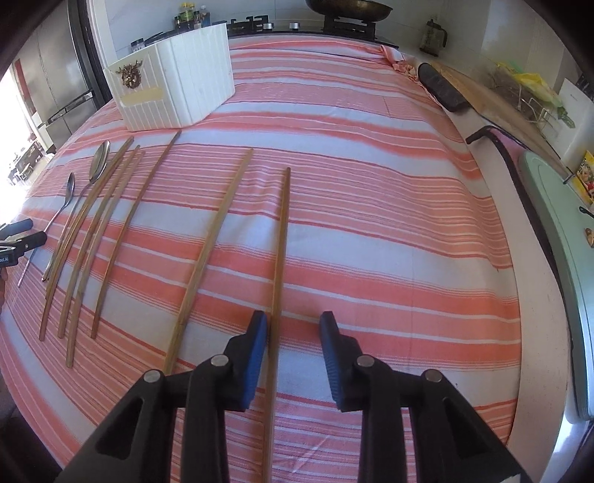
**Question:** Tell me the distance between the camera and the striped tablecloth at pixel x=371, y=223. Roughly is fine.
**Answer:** The striped tablecloth at pixel x=371, y=223 sits about 0.16 meters away.

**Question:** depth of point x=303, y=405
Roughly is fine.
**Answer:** Looks like 0.10 meters.

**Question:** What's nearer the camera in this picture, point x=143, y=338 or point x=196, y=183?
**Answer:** Point x=143, y=338 is in front.

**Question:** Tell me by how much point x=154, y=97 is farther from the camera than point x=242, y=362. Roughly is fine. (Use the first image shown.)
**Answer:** Point x=154, y=97 is 0.11 meters farther back.

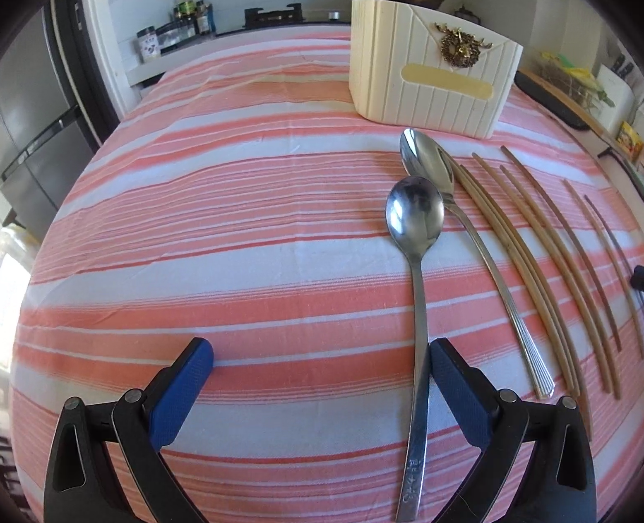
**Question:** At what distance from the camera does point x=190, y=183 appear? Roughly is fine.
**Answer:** Approximately 0.17 meters.

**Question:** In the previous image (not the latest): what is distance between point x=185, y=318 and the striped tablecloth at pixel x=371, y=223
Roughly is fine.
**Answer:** About 0.14 meters, straight-line.

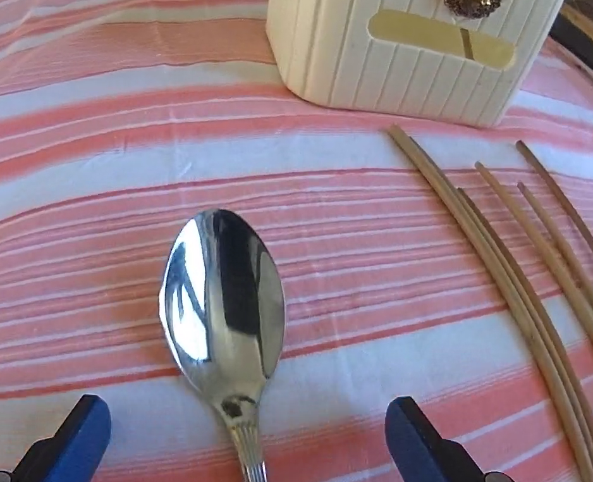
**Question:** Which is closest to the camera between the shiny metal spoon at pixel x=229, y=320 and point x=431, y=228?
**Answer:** The shiny metal spoon at pixel x=229, y=320 is the nearer one.

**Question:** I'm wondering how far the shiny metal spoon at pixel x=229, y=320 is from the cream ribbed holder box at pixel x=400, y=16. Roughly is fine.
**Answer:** Looks like 0.17 meters.

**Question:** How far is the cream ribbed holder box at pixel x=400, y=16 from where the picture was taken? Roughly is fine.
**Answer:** About 0.17 meters.

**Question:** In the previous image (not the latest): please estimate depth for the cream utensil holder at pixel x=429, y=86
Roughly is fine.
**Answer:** Around 0.17 meters.

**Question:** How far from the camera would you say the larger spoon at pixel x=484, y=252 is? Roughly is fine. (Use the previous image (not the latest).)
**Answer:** Close to 0.14 meters.

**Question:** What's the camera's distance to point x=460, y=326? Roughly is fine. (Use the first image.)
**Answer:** 0.11 meters.

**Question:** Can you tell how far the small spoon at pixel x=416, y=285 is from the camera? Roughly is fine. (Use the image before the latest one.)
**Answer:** The depth is 0.12 meters.

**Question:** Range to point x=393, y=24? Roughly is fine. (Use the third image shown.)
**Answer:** I'd say 0.17 meters.

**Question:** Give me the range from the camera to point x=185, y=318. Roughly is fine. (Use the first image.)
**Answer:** About 0.12 meters from the camera.

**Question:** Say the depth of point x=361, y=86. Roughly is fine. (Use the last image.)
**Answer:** Looks like 0.21 meters.

